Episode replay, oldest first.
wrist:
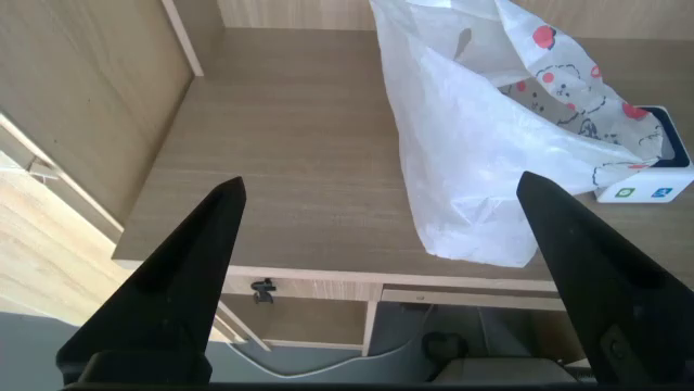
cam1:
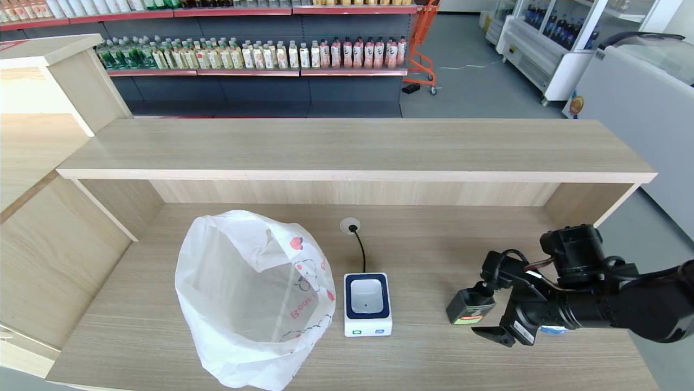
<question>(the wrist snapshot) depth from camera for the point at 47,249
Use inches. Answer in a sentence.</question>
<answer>It's 20.3 inches away.</answer>
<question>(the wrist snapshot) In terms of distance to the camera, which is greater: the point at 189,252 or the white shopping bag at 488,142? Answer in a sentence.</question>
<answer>The white shopping bag at 488,142, it's more distant.</answer>
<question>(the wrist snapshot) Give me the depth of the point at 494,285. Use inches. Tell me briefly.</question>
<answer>Depth: 16.1 inches.</answer>
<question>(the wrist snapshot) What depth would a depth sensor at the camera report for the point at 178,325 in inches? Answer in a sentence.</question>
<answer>The depth is 3.2 inches.</answer>
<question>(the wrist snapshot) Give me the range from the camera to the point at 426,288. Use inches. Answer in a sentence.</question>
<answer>Its depth is about 19.4 inches.</answer>
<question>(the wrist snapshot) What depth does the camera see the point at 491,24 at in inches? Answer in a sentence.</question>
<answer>That's 16.7 inches.</answer>
